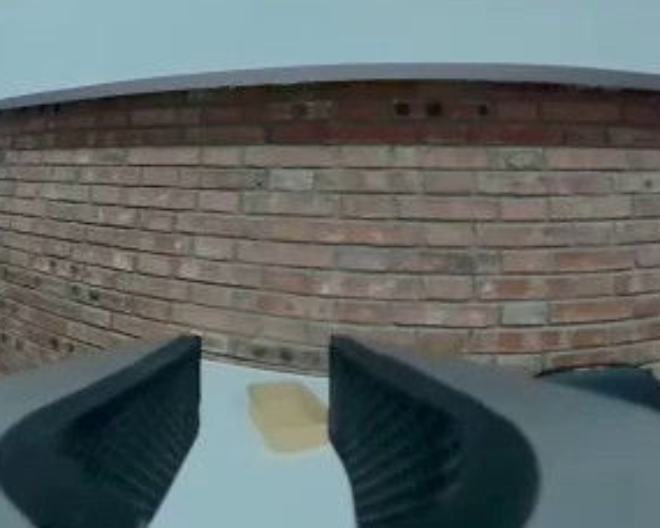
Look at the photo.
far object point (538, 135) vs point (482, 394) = point (538, 135)
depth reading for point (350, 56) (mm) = 620
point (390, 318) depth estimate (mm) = 805
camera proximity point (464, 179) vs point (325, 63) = point (325, 63)
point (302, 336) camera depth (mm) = 826
